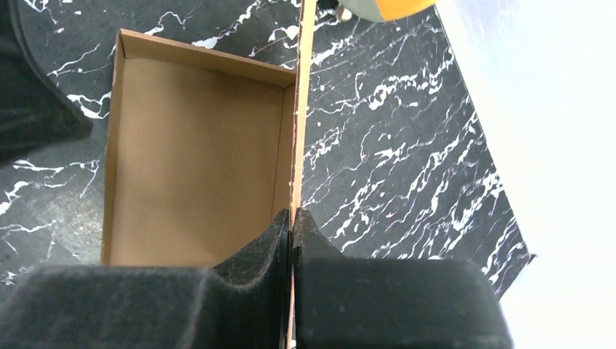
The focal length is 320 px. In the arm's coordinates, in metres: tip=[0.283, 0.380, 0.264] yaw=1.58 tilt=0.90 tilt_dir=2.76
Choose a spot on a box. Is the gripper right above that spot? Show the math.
Box: pixel (204, 127)
Where the gripper would land: (208, 180)
Gap right in the image: about -0.003 m
Gap up in the image: about 0.061 m
Image right, in the arm's axes = (cos(yaw), sin(yaw)) = (cos(1.58), sin(1.58)) = (-0.009, 1.000)
Image up, in the arm's axes = (-sin(yaw), cos(yaw)) = (-1.000, -0.009)
Move = gap right * image right + gap up * image up = -0.003 * (-0.009, 1.000) + 0.061 * (-1.000, -0.009) = (-0.061, -0.004) m
New position = tip + move = (0.283, 0.380) + (-0.061, -0.004) = (0.222, 0.376) m
Length of the move = sqrt((-0.061)^2 + (-0.004)^2) = 0.061 m
Lined up (within 0.02 m)? 0.061 >= 0.02, so no
